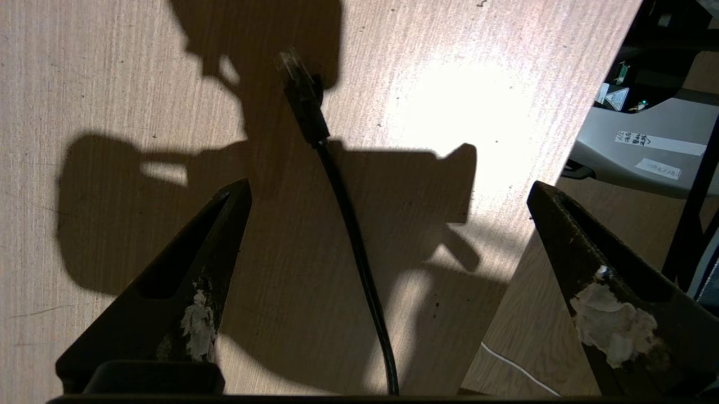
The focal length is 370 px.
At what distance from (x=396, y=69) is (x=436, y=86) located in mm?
19

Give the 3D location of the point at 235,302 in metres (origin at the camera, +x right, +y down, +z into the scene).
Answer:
(-0.066, 0.050, 0.192)

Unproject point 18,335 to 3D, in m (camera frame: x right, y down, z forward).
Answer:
(-0.193, 0.072, 0.204)

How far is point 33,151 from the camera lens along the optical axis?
0.554 feet

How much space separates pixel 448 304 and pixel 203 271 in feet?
0.467

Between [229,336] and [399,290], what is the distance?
0.319 feet

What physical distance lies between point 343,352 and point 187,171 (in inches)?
4.95

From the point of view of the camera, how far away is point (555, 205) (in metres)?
0.104

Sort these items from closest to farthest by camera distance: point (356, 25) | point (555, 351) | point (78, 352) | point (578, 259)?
1. point (78, 352)
2. point (578, 259)
3. point (356, 25)
4. point (555, 351)

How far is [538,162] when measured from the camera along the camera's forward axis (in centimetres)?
16.8

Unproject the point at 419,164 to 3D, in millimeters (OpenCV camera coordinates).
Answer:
(29, -21, 170)

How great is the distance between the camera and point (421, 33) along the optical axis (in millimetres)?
152

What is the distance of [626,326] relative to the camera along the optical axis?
76mm

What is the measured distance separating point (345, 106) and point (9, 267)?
0.196 meters

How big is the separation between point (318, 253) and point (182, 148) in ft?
0.265

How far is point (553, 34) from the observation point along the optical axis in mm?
151

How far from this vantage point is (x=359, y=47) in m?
0.154

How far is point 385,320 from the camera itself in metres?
0.197

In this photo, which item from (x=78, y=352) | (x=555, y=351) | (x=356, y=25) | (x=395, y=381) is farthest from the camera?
(x=555, y=351)

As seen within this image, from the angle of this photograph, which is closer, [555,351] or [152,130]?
[152,130]

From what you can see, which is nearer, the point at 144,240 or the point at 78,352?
the point at 78,352

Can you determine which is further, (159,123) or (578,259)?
(159,123)

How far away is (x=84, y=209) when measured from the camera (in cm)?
17.8
